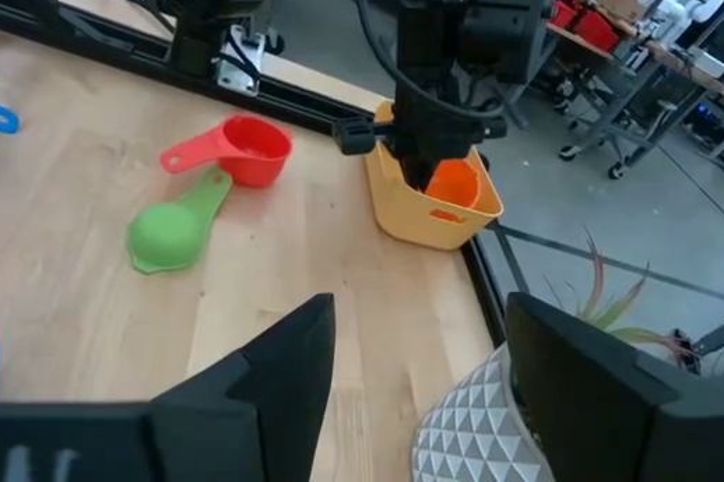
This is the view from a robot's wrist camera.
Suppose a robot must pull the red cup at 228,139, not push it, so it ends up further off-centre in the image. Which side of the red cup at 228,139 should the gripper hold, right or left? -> left
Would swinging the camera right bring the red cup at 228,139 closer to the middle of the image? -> no
